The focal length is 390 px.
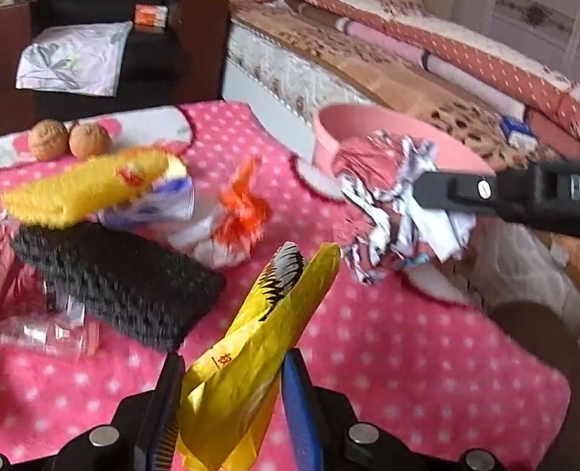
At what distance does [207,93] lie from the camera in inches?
58.15

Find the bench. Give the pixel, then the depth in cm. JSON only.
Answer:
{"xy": [366, 374], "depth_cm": 20.3}

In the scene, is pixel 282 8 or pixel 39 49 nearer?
pixel 39 49

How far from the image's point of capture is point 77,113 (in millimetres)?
1271

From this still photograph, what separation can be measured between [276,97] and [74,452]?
1.172 metres

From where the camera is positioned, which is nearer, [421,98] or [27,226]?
[27,226]

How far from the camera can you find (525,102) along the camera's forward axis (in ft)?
2.207

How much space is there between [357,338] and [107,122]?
0.307 meters

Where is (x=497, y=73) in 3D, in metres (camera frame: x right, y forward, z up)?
(0.457, 0.712, 0.353)

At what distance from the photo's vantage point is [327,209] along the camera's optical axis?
1.035 ft

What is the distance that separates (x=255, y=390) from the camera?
10.6 centimetres

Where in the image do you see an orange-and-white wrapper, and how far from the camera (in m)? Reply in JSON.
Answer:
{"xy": [239, 222], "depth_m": 0.222}

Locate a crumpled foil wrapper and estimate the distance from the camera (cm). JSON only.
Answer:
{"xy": [391, 209], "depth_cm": 20.3}

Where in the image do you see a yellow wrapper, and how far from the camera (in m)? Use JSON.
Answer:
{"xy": [252, 355], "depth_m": 0.109}

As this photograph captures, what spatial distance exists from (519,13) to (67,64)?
10.138 ft

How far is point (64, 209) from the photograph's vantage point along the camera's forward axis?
143 millimetres

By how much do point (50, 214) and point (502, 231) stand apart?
587 mm

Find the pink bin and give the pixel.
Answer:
(328, 133)

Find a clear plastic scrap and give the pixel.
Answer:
(42, 333)

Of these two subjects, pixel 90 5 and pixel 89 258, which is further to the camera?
pixel 90 5

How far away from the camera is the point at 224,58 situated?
1.425m

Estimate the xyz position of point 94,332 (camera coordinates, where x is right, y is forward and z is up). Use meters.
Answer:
(-0.099, 0.177, -0.049)

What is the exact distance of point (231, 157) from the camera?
0.355m
